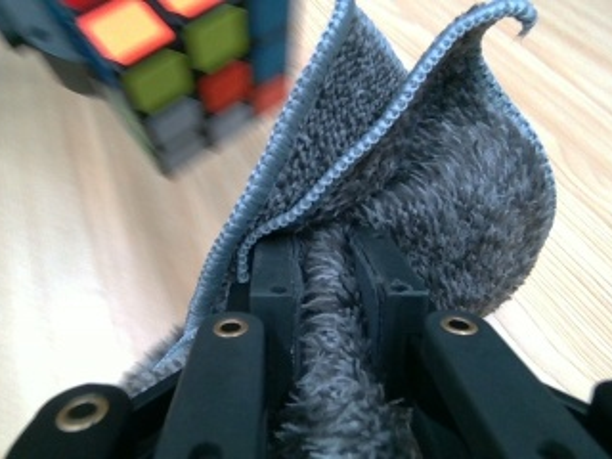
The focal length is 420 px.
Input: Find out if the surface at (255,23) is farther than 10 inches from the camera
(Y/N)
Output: N.
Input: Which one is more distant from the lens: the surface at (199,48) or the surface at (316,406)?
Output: The surface at (199,48).
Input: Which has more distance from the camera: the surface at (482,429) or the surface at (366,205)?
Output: The surface at (366,205).
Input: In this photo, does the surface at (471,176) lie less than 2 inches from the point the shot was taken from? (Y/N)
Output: N.
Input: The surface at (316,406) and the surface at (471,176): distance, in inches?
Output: 2.5 inches.
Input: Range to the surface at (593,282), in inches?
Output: 8.1 inches.
